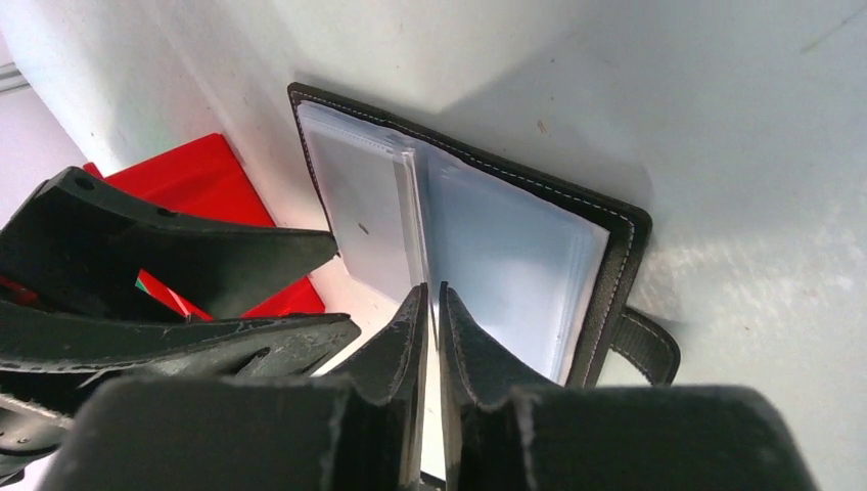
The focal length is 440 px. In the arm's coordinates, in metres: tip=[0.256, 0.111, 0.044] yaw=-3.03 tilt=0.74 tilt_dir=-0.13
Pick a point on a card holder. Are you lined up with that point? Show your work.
Card holder: pixel (441, 184)
Where the gripper would land if lowered straight down: (479, 256)
Error right in the picture ≈ -0.020 m
Error up in the picture ≈ 0.022 m
Picture right, in the arm's axes = (cos(yaw), sin(yaw)) = (cos(-3.03), sin(-3.03)) = (-0.994, -0.111)
Picture up, in the arm's axes = (-sin(yaw), cos(yaw)) = (0.111, -0.994)
Move = error right × picture right + error up × picture up = -0.020 × (-0.994, -0.111) + 0.022 × (0.111, -0.994) = (0.022, -0.020) m
New position = tip + move = (0.256, 0.111) + (0.022, -0.020) = (0.278, 0.091) m
Distance to move = √(0.022² + (-0.020)²) = 0.030 m
Lined up (within 0.02 m)? 0.030 ≥ 0.02, so no
